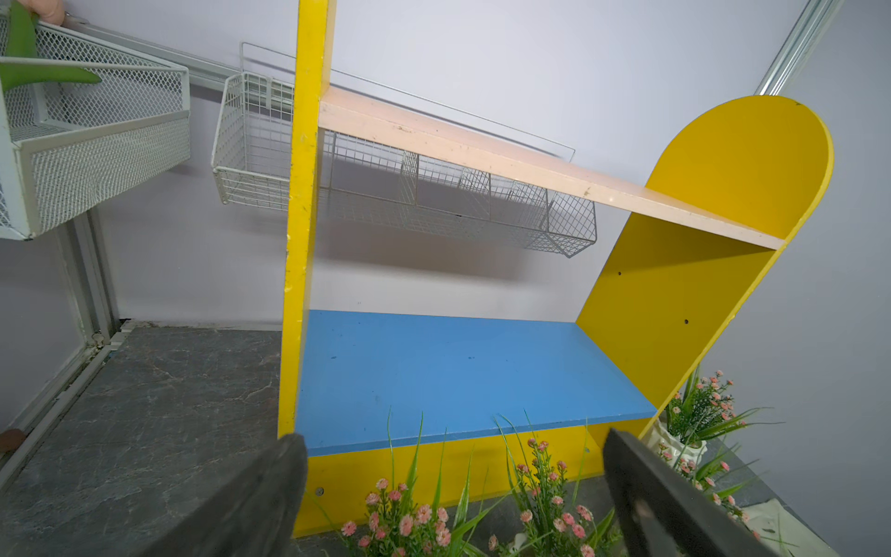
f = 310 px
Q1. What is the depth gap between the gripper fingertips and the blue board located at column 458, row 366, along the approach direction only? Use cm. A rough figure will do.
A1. 27 centimetres

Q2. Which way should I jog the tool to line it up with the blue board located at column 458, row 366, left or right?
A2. right

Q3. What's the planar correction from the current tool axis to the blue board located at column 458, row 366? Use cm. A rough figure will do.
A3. 1 centimetre right, 21 centimetres down

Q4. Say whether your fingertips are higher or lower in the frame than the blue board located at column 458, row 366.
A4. lower

